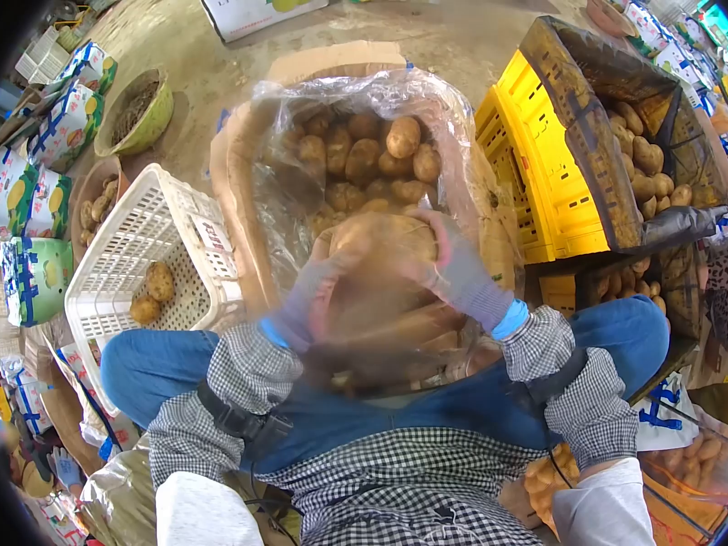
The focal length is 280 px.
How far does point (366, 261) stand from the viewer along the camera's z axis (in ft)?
0.973

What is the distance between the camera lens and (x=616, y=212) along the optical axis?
0.840 feet

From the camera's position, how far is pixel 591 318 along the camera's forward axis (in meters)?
0.278

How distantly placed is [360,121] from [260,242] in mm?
355

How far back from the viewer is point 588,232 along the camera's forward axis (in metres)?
0.336

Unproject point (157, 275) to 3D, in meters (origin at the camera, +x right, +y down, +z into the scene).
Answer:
(-0.592, 0.007, 0.640)

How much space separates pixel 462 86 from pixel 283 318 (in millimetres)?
857

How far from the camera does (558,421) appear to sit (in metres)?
0.229

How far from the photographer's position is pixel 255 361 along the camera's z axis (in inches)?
10.23

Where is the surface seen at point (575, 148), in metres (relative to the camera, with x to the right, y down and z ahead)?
(0.324, -0.195, 0.308)

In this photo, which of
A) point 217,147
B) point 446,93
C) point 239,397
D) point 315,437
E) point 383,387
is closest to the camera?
point 239,397

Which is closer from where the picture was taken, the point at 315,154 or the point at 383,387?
the point at 315,154

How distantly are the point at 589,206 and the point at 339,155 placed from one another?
1.672 ft

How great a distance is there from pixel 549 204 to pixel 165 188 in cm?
72.4

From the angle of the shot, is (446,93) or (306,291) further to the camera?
(446,93)

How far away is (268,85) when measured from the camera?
42.7cm

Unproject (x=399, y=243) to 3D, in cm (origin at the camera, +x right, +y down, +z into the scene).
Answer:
(3.6, -3.0, 27.8)

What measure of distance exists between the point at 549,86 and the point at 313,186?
50.3 centimetres

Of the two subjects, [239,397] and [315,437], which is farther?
[315,437]

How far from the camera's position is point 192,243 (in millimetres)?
407

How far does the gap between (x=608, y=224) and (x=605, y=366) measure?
0.206 metres

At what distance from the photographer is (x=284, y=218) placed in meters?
0.519

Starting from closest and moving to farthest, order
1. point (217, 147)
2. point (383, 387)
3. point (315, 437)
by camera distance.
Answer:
1. point (315, 437)
2. point (217, 147)
3. point (383, 387)
